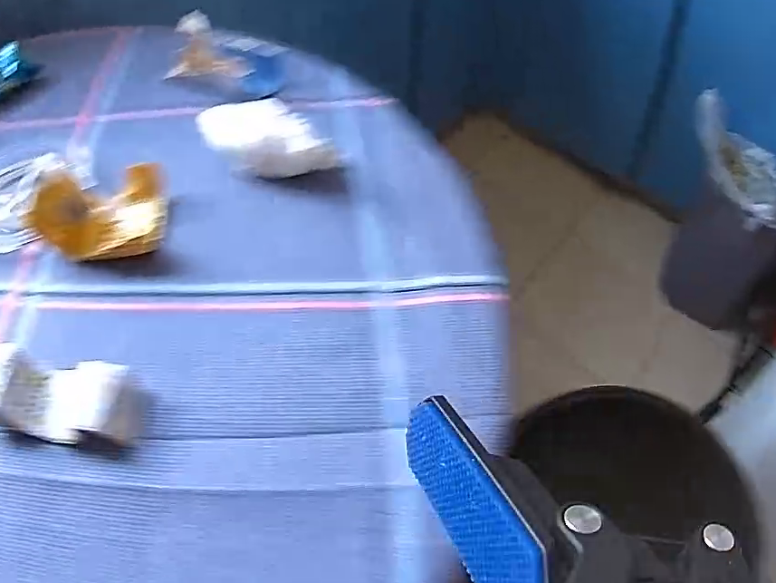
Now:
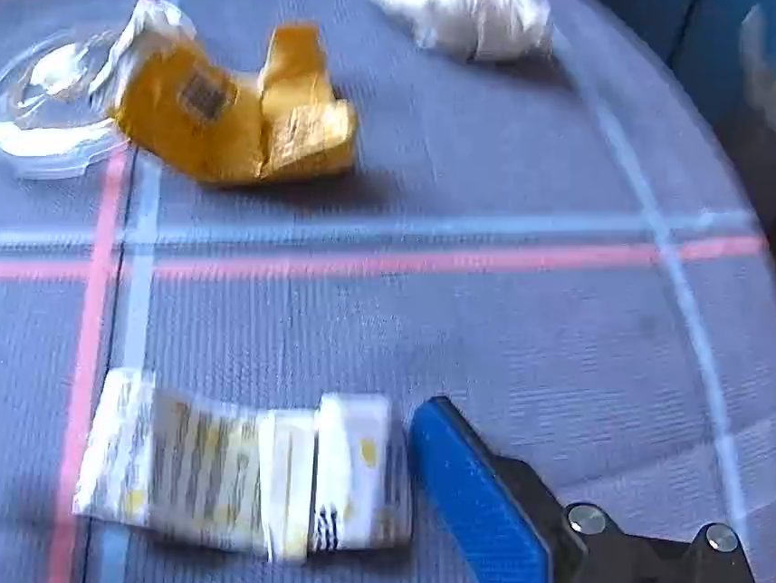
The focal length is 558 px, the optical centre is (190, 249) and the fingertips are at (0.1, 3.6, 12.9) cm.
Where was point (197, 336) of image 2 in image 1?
[52, 340]
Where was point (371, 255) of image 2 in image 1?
[157, 302]
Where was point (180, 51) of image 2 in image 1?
[66, 180]
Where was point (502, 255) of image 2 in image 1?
[242, 304]
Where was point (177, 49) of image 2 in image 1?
[65, 179]
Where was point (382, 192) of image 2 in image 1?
[173, 266]
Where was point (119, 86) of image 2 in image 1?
[30, 201]
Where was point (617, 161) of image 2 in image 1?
[358, 244]
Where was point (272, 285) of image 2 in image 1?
[98, 317]
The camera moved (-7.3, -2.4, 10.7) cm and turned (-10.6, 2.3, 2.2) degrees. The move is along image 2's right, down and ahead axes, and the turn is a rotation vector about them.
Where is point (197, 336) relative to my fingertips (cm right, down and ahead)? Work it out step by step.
Match in image 1: (52, 340)
Lens distortion: small
With the camera's turn undone = (52, 340) rotated by (10.6, -2.3, -2.2) degrees = (32, 242)
Disparity in x = 32 − 197 = -165 px
Pixels from centre = 32 − 190 = -158 px
Depth = (focal length × move right − pixels from centre × move ahead) ÷ disparity = (558 × (-7.3) − (-158) × 10.7) ÷ (-165) = (-4073.4 − (-1690.6)) ÷ (-165) = -2382.8 ÷ (-165) = 14.4 cm
Right of the camera = (x − centre x) × depth ÷ focal length = (197 − 190) × 14.4 ÷ 558 = 0.2 cm
Down from the camera = (y − centre y) × depth ÷ focal length = (336 − 249) × 14.4 ÷ 558 = 2.2 cm
From the fingertips = (right, down, depth) − fingertips = (0.2, 2.2, 14.4) − (0.1, 3.6, 12.9) = (0.1, -1.4, 1.5) cm
Between the fingers? no
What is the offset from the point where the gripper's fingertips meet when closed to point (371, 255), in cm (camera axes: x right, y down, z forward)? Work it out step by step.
Match in image 1: (157, 302)
Lens distortion: small
With the camera's turn undone = (157, 302) rotated by (10.6, -2.3, -2.2) degrees = (135, 200)
Disparity in x = 135 − 371 = -236 px
Pixels from centre = 135 − 190 = -55 px
Depth = (focal length × move right − pixels from centre × move ahead) ÷ disparity = (558 × (-7.3) − (-55) × 10.7) ÷ (-236) = (-4073.4 − (-588.5)) ÷ (-236) = -3484.9 ÷ (-236) = 14.8 cm
Right of the camera ≈ 5.0 cm
Down from the camera ≈ 0.2 cm
From the fingertips = (right, down, depth) − fingertips = (5.0, 0.2, 14.8) − (0.1, 3.6, 12.9) = (4.9, -3.4, 1.9) cm
Between the fingers? no
